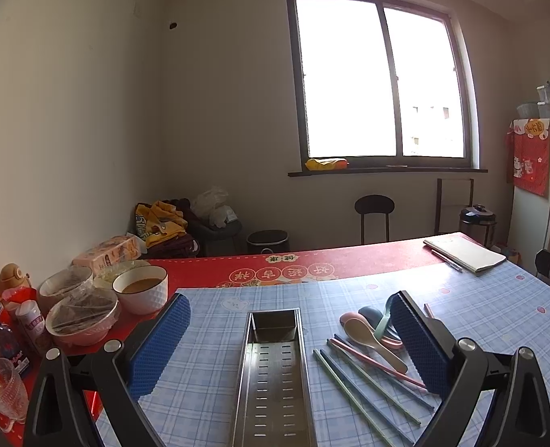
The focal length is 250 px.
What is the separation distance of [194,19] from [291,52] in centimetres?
71.6

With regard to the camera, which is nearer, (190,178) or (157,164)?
(157,164)

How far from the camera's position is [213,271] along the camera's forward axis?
70.7cm

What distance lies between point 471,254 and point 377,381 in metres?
0.552

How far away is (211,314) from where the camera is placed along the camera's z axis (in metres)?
0.501

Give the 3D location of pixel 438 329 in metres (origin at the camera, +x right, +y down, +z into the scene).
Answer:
(0.058, 0.039, 0.069)

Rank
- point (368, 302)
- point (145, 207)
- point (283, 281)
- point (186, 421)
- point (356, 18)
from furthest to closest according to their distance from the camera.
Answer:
point (356, 18) → point (145, 207) → point (283, 281) → point (368, 302) → point (186, 421)

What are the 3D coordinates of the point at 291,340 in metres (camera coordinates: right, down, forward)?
(0.027, 0.207, 0.404)

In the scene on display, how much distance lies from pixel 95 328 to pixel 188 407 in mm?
242

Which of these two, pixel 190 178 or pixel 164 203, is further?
pixel 190 178

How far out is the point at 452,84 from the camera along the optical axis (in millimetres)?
1356

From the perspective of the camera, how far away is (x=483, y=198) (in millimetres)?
1419

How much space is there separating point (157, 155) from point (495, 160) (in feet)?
8.020

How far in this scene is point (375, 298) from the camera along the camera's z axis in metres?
0.492

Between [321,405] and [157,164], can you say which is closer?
[321,405]

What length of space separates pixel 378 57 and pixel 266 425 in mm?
1935

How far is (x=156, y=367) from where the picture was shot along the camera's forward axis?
0.244 ft

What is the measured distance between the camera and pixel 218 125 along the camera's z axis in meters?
1.375

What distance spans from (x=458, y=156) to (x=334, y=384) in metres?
1.972

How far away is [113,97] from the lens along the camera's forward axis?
843 millimetres

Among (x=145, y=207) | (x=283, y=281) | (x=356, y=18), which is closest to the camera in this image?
(x=283, y=281)

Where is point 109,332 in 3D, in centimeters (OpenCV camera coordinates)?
(-37.0, 23.9, 41.9)

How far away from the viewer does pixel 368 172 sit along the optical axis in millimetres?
1414
